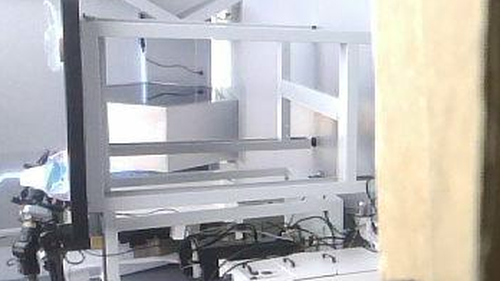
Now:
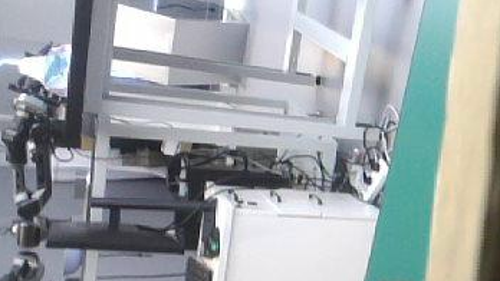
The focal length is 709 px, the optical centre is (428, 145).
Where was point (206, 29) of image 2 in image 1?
[196, 111]
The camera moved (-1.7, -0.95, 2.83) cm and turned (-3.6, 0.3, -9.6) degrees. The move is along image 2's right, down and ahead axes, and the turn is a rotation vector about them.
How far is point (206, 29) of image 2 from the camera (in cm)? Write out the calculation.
In image 1: (196, 111)
Lens distortion: small
Corrected for the turn = (196, 111) rotated by (3.6, -0.3, 9.6) degrees = (203, 27)
Shift in x = 203 - 206 = -3 px, too small to triangulate
Depth: about 343.6 cm
